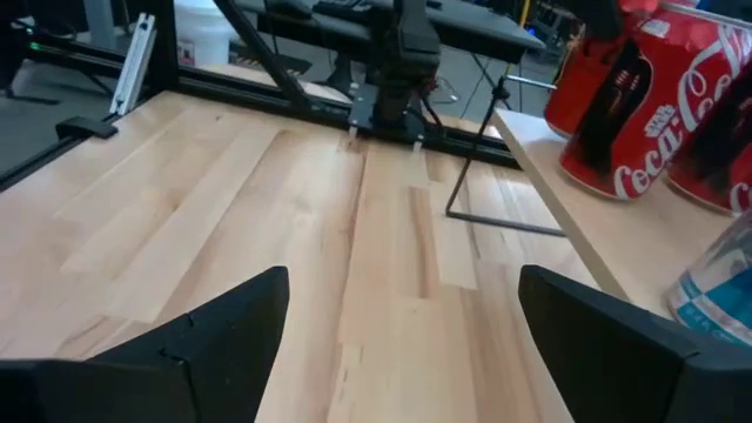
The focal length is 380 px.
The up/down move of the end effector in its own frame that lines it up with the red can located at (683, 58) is 6 cm up.
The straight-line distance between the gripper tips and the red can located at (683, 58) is 23 cm.
